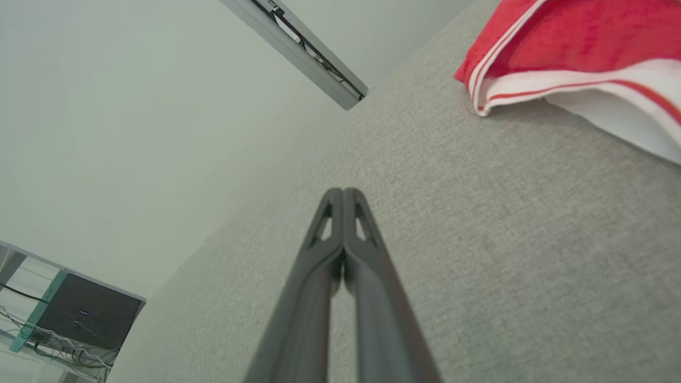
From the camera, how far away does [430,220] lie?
7.66 inches

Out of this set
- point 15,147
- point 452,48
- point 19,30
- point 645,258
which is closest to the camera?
point 645,258

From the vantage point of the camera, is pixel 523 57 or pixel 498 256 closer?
pixel 498 256

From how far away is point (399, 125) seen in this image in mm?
282

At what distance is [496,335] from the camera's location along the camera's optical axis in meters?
0.14

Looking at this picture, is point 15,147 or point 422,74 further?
point 15,147

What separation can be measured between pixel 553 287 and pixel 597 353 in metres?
0.03

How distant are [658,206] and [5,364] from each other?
9.316 ft

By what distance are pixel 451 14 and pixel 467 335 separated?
62.3 cm

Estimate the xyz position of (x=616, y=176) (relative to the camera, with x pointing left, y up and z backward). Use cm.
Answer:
(-11.7, 0.6, -13.3)

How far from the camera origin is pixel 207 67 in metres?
0.66

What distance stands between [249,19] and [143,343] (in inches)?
23.03

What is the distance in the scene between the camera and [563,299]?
126mm

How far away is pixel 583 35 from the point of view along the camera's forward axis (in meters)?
0.14

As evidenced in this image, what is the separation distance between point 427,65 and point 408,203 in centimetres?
17.2

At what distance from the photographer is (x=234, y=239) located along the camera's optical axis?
448 millimetres

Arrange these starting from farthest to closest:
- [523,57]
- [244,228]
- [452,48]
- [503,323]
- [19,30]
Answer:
1. [19,30]
2. [244,228]
3. [452,48]
4. [523,57]
5. [503,323]

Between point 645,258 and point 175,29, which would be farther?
point 175,29

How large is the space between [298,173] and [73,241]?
3.181 feet

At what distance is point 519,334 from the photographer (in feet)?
0.43

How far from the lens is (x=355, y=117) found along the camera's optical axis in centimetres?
38.3

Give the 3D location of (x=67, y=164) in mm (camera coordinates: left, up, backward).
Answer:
(685, 69, -813)

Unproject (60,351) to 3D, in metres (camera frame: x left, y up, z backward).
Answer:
(1.425, -0.818, -1.655)
